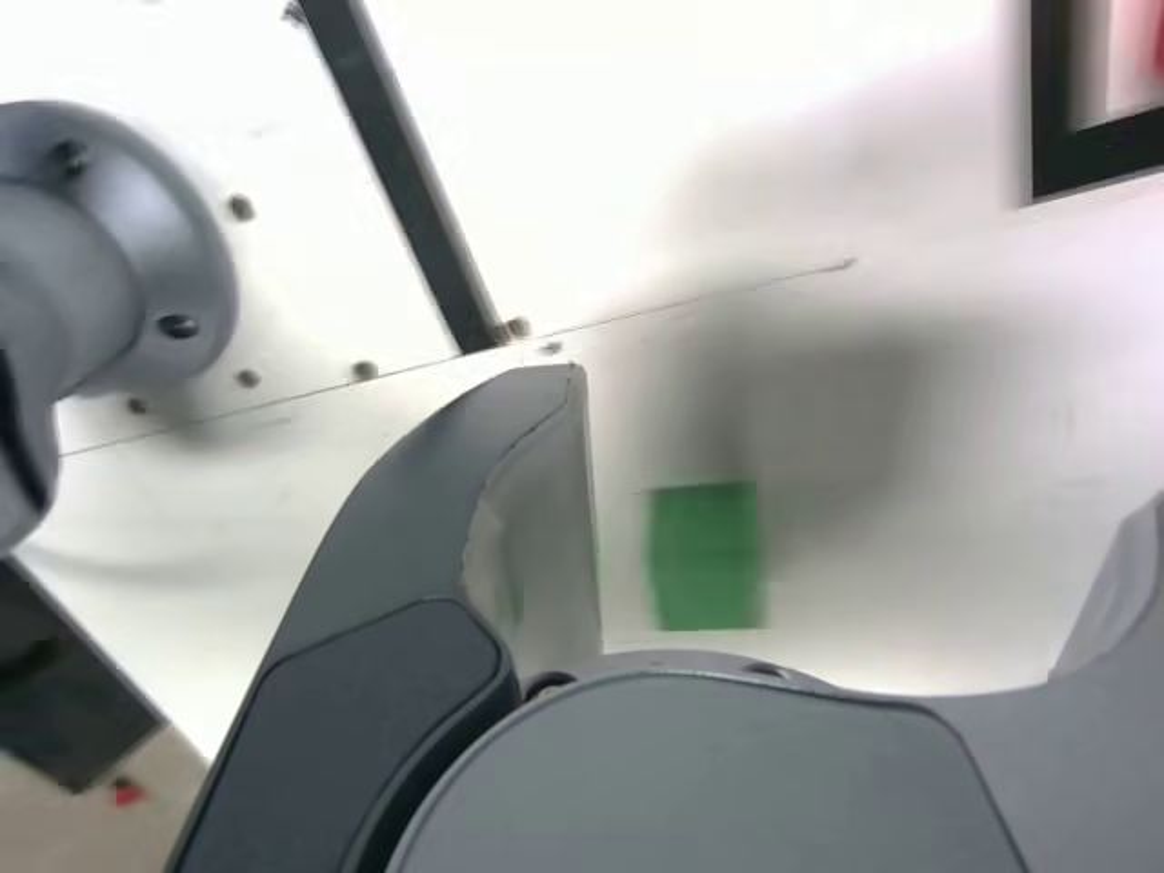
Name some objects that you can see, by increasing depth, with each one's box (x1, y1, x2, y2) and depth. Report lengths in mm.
black frame: [1029, 0, 1164, 200]; 200 mm
black frame: [300, 0, 500, 353]; 212 mm
red object: [113, 777, 146, 808]; 2227 mm

